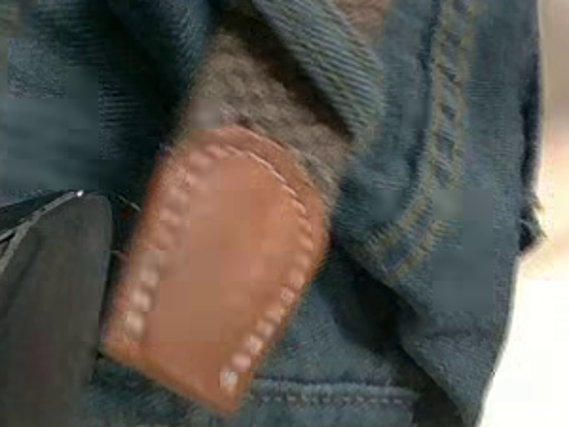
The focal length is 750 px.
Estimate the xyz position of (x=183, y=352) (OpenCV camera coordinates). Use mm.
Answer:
(-14, 19, 106)

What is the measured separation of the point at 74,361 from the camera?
0.284ft

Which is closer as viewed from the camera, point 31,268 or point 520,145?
point 31,268

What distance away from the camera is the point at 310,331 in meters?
0.14

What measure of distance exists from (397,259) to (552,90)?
4.69 inches

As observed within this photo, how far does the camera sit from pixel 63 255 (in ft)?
0.27

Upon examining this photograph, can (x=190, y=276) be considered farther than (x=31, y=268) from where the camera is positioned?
Yes

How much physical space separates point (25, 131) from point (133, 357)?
3.5cm

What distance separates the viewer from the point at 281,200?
11.4 centimetres

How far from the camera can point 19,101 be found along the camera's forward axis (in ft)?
0.35

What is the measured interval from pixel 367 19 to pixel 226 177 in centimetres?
4.5

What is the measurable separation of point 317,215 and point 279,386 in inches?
1.49

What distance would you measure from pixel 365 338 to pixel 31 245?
9.4 cm

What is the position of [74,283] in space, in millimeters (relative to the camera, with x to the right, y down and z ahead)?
(-24, 8, 85)

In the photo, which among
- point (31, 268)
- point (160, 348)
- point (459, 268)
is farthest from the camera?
point (459, 268)

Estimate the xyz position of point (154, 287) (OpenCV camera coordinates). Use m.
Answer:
(-0.018, 0.010, 0.104)

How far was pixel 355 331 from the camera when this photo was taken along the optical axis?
0.15 metres

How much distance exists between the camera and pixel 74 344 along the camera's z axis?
0.283ft

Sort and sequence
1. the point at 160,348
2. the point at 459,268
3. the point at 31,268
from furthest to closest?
the point at 459,268 > the point at 160,348 > the point at 31,268

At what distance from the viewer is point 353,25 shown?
0.13 metres

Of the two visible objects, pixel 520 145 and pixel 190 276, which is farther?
pixel 520 145

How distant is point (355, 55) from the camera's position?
12.3 centimetres

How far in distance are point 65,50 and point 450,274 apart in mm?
86
